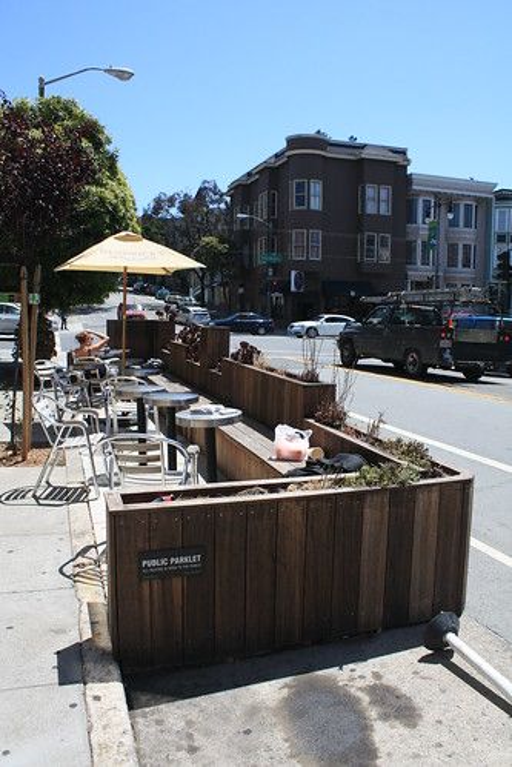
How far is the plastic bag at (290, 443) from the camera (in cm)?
622.3
